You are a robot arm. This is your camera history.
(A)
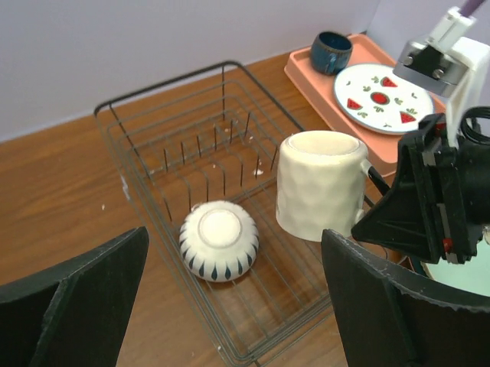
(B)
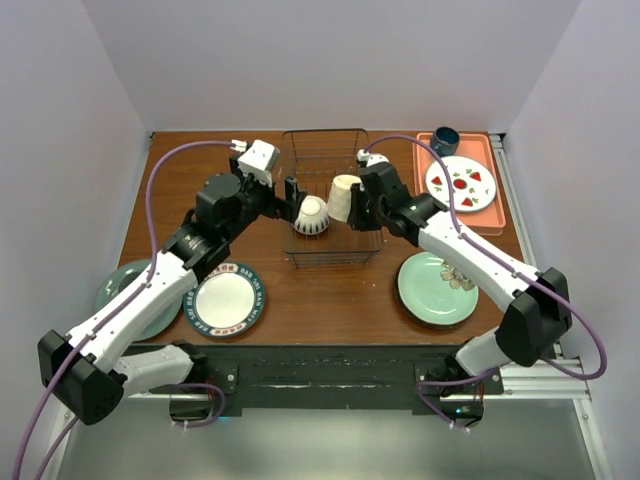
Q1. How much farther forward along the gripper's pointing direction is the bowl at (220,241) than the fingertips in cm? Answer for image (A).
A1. 11.7

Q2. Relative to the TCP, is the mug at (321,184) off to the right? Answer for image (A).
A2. Yes

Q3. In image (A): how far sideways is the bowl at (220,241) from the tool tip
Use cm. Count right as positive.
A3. -2.8

